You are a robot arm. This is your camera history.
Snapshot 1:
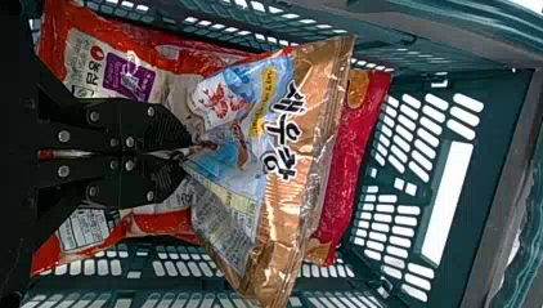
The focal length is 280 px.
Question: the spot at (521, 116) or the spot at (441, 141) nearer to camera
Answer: The spot at (521, 116) is the nearer one.

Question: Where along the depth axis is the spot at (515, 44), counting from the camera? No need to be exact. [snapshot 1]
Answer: Its depth is about 14 cm.

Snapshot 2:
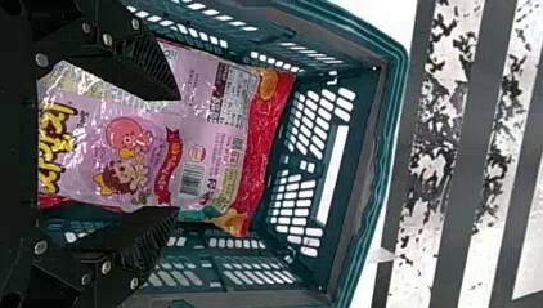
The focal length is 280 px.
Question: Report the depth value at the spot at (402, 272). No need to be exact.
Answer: The spot at (402, 272) sits about 165 cm away.

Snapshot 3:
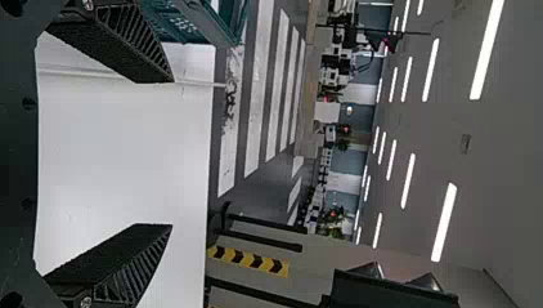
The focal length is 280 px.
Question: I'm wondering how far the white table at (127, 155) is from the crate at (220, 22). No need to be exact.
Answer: Roughly 26 cm in a straight line.

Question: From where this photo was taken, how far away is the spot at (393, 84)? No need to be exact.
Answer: I'd say 993 cm.

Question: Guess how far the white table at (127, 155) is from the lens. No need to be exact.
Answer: The white table at (127, 155) sits about 46 cm away.

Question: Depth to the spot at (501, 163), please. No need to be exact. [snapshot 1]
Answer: Depth: 17 cm.

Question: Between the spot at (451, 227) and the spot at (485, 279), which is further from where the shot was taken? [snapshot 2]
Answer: My answer is the spot at (485, 279).

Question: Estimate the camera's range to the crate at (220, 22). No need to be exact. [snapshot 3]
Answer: Depth: 38 cm.

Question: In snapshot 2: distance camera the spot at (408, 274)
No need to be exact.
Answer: The spot at (408, 274) sits about 168 cm away.

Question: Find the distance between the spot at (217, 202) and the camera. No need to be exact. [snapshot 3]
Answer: Somewhere near 280 cm.

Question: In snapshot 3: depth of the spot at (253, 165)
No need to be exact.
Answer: About 381 cm from the camera.

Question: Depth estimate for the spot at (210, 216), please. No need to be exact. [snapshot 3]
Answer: The spot at (210, 216) sits about 267 cm away.

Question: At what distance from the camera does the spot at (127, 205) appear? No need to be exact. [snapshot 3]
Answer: It's roughly 48 cm from the lens.

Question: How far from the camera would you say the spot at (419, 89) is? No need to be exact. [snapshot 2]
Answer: The depth is 149 cm.

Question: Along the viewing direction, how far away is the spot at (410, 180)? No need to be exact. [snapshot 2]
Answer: About 156 cm from the camera.

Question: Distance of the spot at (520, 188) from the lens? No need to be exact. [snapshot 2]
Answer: About 209 cm.

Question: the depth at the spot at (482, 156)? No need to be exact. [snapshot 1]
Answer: Estimated at 19 cm.

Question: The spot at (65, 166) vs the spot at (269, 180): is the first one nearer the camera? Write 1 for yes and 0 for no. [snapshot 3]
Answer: 1

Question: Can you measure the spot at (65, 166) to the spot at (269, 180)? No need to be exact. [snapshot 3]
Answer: ~445 cm

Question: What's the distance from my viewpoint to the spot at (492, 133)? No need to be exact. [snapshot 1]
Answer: Looks like 18 cm.

